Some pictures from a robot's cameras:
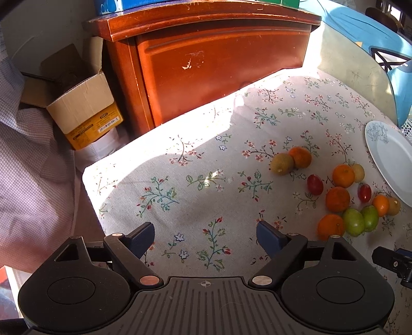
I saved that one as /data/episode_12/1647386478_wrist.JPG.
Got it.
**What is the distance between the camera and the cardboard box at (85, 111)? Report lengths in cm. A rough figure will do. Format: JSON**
{"value_cm": 29}

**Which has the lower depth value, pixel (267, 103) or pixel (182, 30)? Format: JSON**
{"value": "pixel (182, 30)"}

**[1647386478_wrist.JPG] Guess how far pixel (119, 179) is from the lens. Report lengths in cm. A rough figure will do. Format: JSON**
{"value_cm": 22}

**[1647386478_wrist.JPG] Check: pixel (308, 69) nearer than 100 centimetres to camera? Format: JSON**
{"value": true}

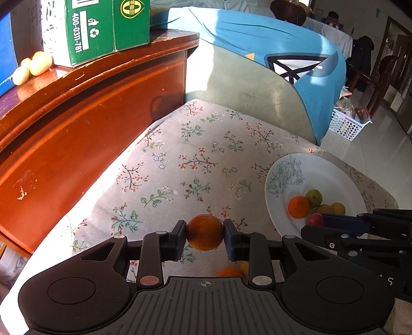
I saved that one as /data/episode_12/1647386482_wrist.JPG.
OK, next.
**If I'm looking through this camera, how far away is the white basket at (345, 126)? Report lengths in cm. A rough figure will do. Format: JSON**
{"value_cm": 99}

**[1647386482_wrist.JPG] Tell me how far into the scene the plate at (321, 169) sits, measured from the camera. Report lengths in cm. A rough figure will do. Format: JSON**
{"value_cm": 31}

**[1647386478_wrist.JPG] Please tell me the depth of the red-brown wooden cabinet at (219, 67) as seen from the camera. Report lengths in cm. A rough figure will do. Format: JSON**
{"value_cm": 28}

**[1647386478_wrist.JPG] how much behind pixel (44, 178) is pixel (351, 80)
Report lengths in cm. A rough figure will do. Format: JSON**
{"value_cm": 9}

